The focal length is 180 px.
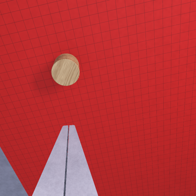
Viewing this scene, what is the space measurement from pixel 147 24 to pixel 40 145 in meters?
0.377

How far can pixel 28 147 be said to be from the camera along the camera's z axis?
0.448 meters

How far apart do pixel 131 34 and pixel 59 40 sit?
141 millimetres

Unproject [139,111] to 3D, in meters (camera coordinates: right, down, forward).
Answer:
(0.100, 0.031, 0.435)

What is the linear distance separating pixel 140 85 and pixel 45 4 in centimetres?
25.3

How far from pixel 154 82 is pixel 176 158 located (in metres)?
0.260

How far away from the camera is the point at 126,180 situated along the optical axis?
54.6 cm

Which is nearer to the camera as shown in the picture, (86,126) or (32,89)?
(32,89)

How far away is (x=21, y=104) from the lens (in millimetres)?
390

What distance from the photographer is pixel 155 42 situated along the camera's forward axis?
364 millimetres

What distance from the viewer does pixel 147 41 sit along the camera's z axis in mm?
361

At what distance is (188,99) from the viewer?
0.435m

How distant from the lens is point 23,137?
43.1 cm

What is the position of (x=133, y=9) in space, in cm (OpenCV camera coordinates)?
(6.6, -16.5, 33.0)

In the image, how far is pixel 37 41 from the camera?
0.335 m

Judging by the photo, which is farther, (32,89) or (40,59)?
(32,89)

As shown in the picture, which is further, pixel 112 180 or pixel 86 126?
pixel 112 180

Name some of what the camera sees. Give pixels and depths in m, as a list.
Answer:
- cylinder (65, 69): 0.321 m
